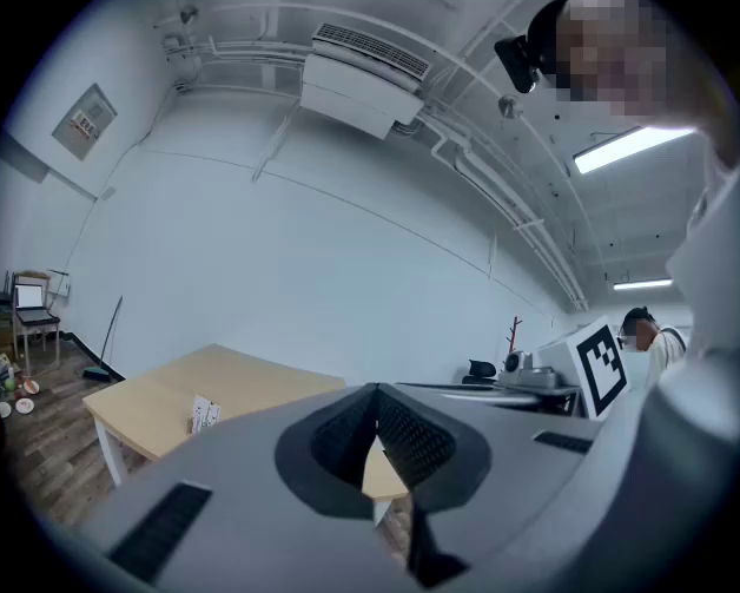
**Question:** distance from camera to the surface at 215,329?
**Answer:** I'd estimate 39.5 in.

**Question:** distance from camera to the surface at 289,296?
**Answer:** I'd estimate 46.6 in.

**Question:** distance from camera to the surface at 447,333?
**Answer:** I'd estimate 63.1 in.

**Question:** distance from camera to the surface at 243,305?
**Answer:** I'd estimate 42.5 in.

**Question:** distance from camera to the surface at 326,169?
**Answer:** I'd estimate 51.3 in.

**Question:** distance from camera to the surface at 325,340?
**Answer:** I'd estimate 49.2 in.

